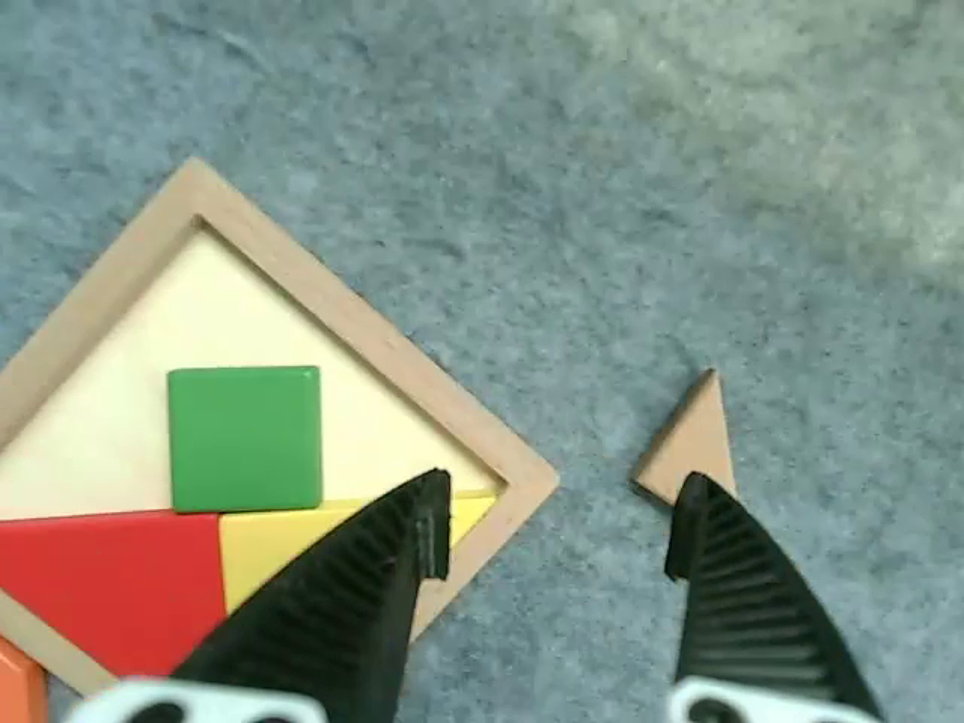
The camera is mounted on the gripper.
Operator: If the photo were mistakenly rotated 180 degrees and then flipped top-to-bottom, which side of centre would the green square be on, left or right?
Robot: Right.
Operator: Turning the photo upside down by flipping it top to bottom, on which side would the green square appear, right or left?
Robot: Left.
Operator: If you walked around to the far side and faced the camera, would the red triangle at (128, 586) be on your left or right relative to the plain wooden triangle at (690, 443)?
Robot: Right.
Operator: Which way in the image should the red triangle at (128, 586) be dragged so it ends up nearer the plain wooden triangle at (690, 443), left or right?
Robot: Right.
